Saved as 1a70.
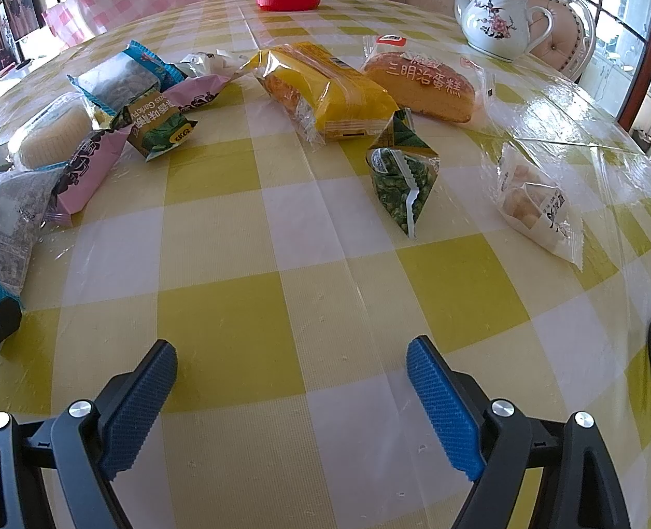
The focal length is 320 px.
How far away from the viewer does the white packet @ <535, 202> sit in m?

roughly 0.153 m

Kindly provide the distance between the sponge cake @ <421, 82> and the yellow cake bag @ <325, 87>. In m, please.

roughly 0.089 m

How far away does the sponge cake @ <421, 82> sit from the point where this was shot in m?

roughly 0.208 m

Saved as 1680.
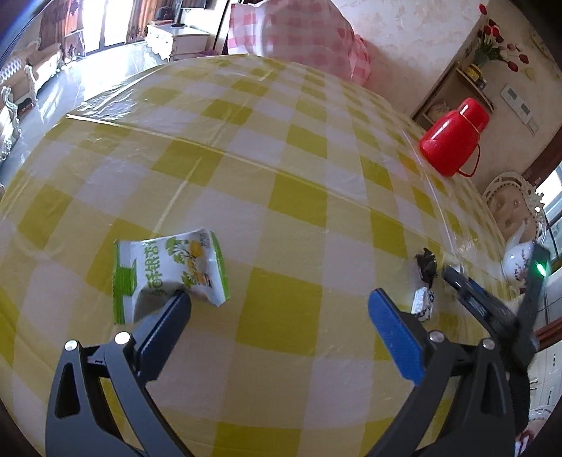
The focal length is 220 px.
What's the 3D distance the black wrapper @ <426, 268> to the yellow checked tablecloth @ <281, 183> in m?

roughly 0.191 m

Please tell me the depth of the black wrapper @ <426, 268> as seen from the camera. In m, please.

roughly 0.207 m

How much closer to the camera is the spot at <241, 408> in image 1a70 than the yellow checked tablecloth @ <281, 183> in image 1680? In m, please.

0.107 m

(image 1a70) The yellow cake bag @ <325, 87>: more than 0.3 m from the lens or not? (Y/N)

N

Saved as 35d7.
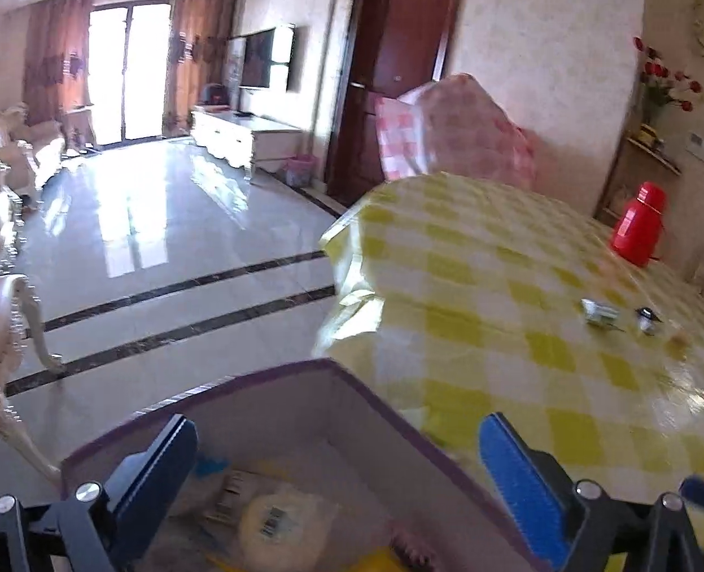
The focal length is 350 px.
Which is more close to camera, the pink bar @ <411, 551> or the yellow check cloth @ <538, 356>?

the pink bar

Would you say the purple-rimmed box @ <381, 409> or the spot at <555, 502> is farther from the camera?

the purple-rimmed box @ <381, 409>

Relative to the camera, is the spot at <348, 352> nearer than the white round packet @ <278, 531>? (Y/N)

N

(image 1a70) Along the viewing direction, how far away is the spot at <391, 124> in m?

roughly 0.153 m

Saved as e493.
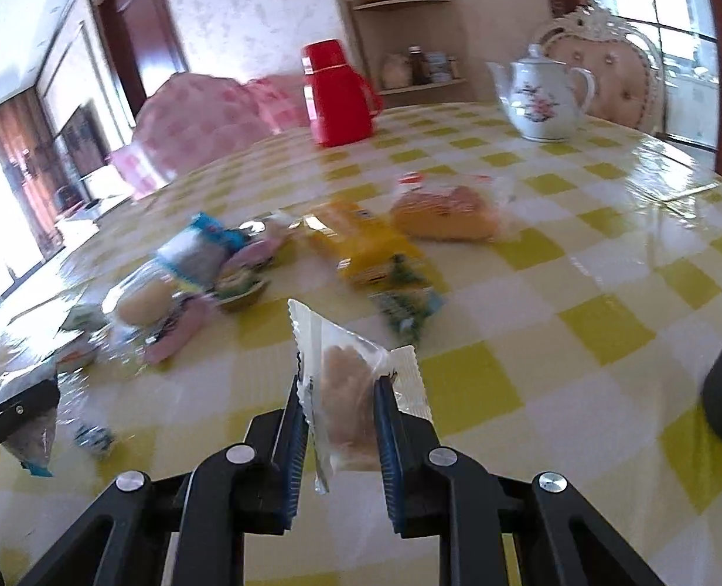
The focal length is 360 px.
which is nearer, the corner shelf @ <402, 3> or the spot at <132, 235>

the spot at <132, 235>

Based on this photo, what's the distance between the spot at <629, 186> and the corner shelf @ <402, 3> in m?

roughly 1.192 m

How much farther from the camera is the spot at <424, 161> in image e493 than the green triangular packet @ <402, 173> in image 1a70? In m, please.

0.381 m

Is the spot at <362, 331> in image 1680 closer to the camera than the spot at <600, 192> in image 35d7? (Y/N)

Y

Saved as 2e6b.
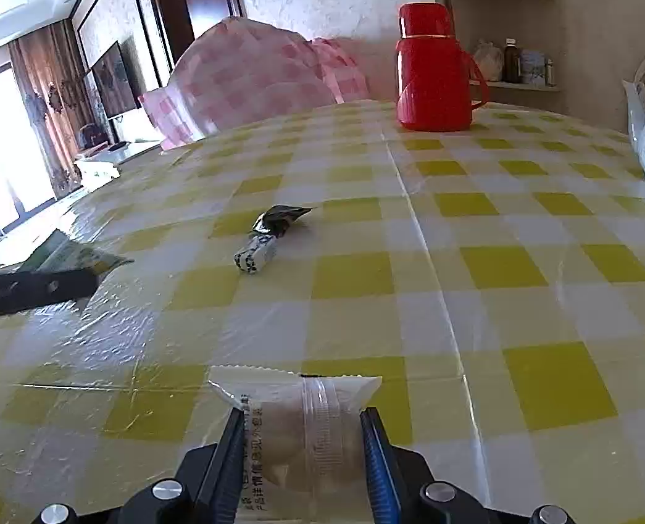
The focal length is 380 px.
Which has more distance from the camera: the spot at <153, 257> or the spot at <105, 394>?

the spot at <153, 257>

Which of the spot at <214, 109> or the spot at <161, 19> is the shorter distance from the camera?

the spot at <214, 109>

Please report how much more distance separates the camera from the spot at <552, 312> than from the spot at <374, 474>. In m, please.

roughly 0.127 m

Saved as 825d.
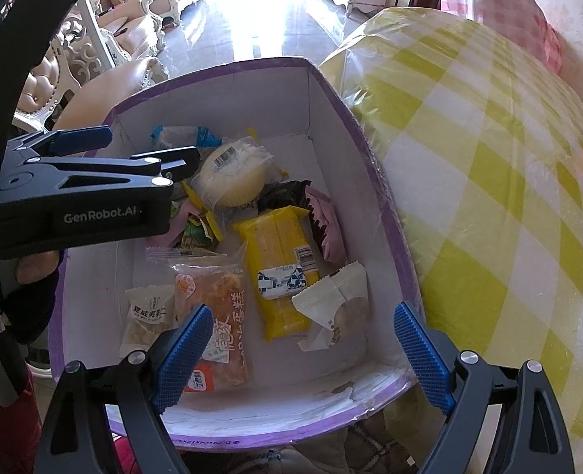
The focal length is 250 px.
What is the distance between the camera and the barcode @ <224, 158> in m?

roughly 0.245 m

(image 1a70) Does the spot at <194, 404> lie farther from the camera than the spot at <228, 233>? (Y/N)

N

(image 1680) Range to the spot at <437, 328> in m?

roughly 0.185 m

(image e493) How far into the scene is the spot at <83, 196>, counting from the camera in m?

roughly 3.518 m

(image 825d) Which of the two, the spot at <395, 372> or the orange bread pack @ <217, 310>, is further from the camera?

the orange bread pack @ <217, 310>

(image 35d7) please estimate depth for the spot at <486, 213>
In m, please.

roughly 0.684 m

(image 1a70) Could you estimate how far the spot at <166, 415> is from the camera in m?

roughly 0.098 m

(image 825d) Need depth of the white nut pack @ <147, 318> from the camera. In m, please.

roughly 0.219 m

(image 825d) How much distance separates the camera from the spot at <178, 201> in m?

roughly 0.267 m

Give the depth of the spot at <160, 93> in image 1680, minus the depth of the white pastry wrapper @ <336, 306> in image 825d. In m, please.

0.059 m

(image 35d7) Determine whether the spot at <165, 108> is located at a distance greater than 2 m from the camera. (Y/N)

Y

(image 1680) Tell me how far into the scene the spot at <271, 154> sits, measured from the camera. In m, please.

roughly 0.229 m

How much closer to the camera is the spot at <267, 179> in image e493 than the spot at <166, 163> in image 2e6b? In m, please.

0.097 m

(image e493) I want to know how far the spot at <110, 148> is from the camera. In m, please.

roughly 2.509 m

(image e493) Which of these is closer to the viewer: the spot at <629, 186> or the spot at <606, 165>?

the spot at <629, 186>

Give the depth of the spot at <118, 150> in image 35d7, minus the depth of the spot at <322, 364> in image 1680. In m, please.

3.494 m

